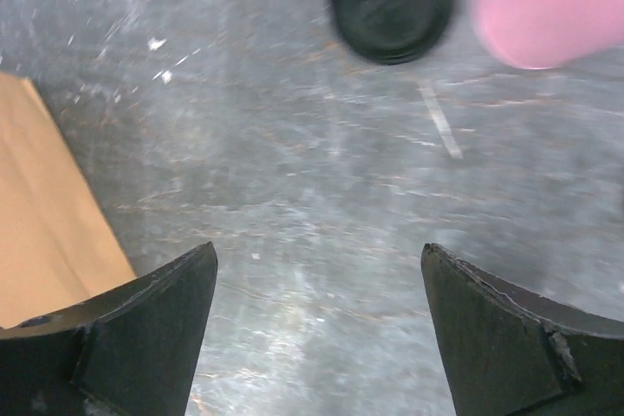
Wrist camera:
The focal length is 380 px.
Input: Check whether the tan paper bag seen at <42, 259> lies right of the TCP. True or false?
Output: false
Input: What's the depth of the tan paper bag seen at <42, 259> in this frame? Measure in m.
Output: approx. 0.225m
